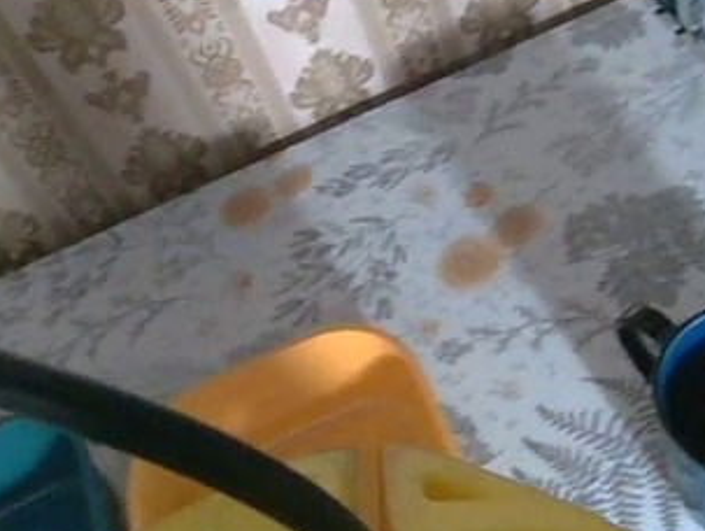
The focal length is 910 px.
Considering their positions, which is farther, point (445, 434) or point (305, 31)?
point (305, 31)

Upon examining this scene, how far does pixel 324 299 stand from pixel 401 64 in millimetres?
206

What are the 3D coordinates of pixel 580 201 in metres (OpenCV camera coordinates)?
(0.147, -0.042, 0.584)

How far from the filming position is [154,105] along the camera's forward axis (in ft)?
2.146

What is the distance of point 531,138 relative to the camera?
62.8cm

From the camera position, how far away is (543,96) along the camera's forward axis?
647mm

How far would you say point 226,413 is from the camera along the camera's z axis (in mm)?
523

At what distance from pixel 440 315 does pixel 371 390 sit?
7.0 cm

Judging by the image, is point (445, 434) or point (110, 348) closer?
point (445, 434)

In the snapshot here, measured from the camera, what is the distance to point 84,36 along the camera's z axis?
0.598 metres

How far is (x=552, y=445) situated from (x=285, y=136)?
32.9 cm

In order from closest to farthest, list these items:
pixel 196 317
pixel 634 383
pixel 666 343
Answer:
pixel 666 343 < pixel 634 383 < pixel 196 317

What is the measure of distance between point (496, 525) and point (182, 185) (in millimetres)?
661

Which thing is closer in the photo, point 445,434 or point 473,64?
point 445,434

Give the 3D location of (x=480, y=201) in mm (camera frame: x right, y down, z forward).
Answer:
(86, -43, 609)

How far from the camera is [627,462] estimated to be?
1.575ft

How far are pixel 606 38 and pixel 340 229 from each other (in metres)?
0.246

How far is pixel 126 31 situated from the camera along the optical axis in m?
0.605

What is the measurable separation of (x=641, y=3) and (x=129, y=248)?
1.410ft

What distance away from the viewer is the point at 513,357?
0.535 m

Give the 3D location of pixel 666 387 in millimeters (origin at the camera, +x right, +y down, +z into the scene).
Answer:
(141, 54, 415)

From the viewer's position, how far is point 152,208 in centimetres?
70.2

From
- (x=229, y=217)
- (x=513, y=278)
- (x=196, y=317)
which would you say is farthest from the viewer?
(x=229, y=217)
